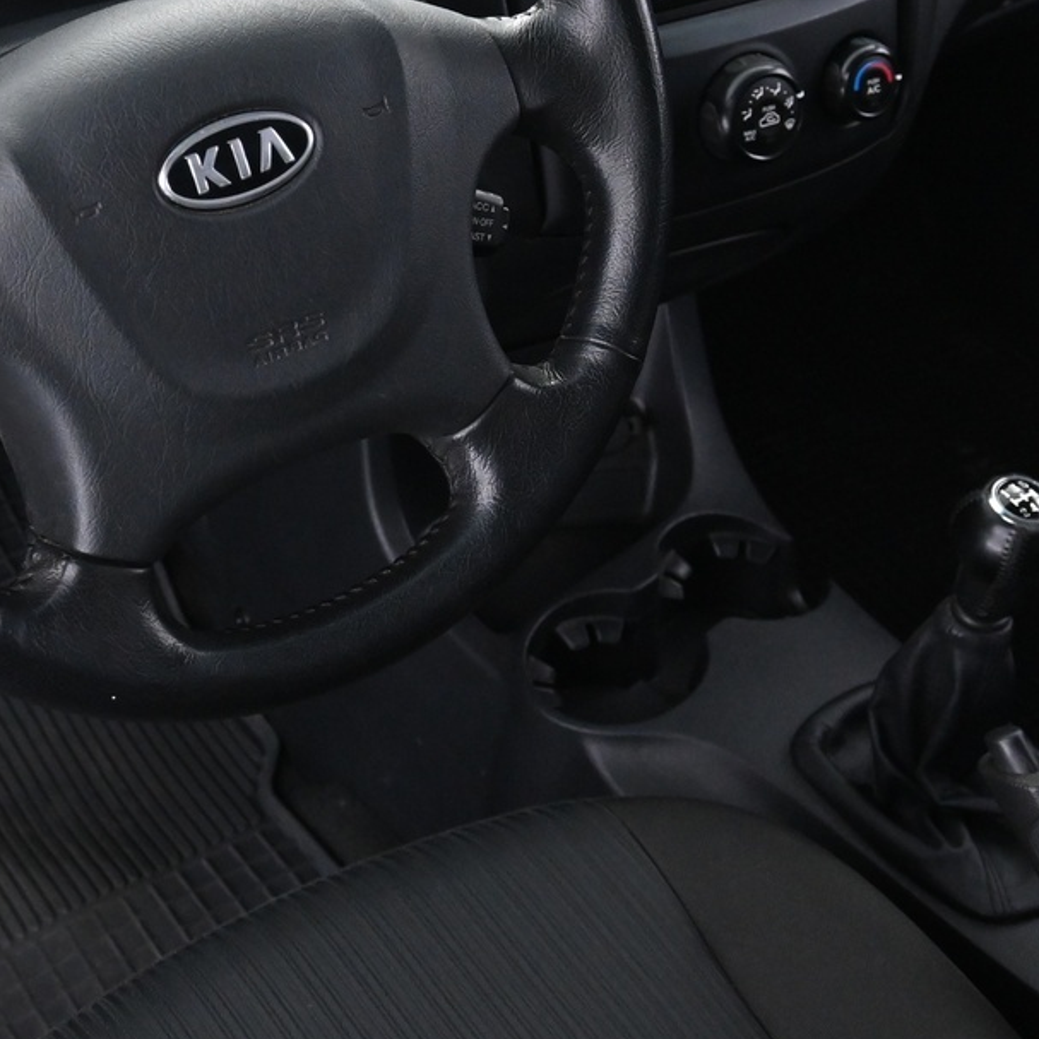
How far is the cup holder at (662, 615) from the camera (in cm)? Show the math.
Edge pixels: (557, 708), (794, 544)
True span ≈ 16.8 cm
Span in pixels = √((794 - 557)² + (708 - 544)²) = 288 px
Focal length ≈ 2230 px
Depth = focal length · true span / span in pixels = 2230 · 16.8 / 288 = 130.1 cm
